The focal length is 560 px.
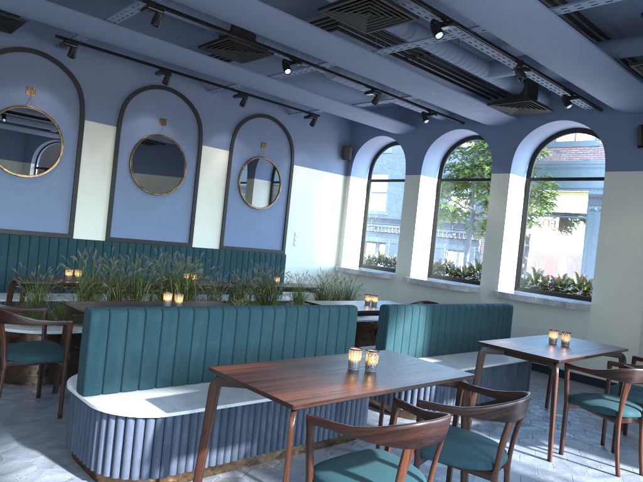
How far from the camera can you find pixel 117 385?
3275 millimetres

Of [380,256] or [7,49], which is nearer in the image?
[7,49]

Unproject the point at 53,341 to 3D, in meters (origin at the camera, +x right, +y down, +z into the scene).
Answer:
(-2.27, 0.85, 4.72)

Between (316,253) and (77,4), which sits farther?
(316,253)

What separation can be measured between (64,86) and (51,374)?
389cm

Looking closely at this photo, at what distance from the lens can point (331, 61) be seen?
6027 millimetres

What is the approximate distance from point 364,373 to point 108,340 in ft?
4.88

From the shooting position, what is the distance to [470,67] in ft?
20.8

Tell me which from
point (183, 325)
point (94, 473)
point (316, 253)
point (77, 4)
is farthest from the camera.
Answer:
point (316, 253)

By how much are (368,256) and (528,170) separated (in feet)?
11.2

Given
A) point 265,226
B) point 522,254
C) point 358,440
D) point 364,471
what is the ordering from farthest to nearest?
point 265,226
point 522,254
point 358,440
point 364,471

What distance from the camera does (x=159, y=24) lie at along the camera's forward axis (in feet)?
16.8

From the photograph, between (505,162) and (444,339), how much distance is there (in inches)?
141

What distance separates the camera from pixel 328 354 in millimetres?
4432

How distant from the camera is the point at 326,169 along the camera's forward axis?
1006 centimetres

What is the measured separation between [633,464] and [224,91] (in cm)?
699

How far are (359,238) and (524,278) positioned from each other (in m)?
3.35

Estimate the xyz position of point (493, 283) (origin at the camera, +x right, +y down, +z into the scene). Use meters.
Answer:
(2.49, 0.62, 8.03)

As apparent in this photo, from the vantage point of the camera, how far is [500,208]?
8034 millimetres

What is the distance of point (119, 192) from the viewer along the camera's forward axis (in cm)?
753

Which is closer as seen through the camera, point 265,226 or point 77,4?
point 77,4

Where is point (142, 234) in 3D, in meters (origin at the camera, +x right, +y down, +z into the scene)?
(-2.51, -0.09, 7.79)

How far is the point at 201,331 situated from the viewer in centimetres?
363
